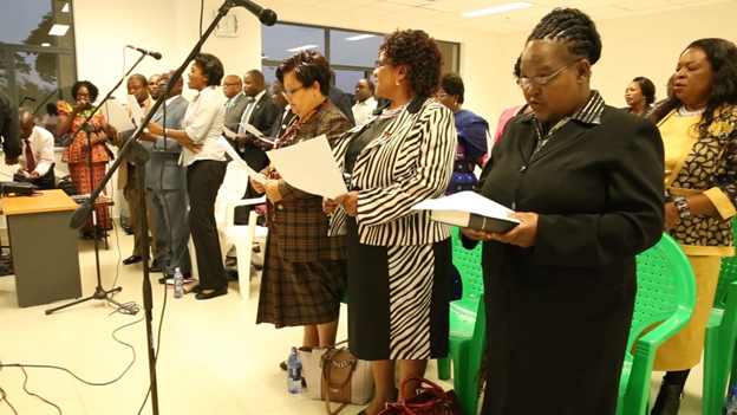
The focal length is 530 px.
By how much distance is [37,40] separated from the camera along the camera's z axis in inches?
242

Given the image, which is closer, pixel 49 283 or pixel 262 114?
pixel 49 283

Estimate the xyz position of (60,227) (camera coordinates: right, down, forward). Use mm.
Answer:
(-2056, 134, 3533)

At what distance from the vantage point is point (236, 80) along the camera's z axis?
5.27 meters

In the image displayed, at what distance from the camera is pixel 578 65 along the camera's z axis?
119cm

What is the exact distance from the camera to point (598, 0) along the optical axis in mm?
7555

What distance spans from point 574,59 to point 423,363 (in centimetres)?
127

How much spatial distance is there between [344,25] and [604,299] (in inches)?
307

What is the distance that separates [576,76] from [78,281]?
11.7 ft

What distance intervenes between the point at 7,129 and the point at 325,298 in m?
2.32

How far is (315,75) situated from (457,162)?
1.45m

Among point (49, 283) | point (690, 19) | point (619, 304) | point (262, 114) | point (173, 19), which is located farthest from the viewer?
point (690, 19)

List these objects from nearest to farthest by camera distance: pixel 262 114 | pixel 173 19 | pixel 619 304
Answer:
pixel 619 304, pixel 262 114, pixel 173 19

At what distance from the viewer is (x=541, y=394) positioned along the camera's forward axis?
128 cm

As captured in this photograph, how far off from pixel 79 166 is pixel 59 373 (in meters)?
3.28

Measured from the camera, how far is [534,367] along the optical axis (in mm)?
1273

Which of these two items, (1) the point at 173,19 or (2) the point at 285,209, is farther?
(1) the point at 173,19

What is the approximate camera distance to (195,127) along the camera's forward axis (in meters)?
3.43

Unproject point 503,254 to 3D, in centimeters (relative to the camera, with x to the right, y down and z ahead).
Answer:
(33, 11, 127)

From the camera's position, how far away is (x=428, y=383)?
1.87 m

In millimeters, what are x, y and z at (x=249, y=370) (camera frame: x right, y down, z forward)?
(-593, 815, 2643)

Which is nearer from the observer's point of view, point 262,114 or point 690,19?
point 262,114

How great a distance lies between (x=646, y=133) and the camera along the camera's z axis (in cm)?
114
